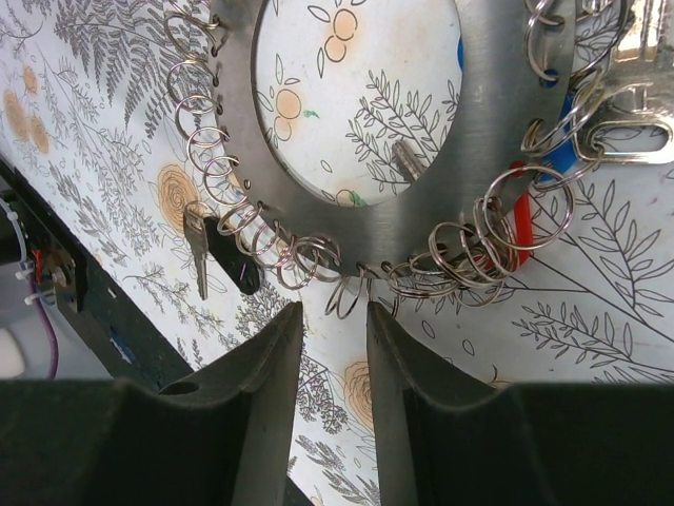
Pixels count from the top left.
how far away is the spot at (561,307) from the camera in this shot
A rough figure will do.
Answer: It's roughly 122 millimetres from the lens.
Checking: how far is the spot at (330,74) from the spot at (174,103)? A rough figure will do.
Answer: The distance is about 96 millimetres.
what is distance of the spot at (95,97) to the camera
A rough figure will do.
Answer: 244 millimetres.
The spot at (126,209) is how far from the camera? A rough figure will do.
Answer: Estimated at 264 millimetres.
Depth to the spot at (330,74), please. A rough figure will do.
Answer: The depth is 143 millimetres.
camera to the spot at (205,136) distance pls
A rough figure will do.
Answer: 194 millimetres.
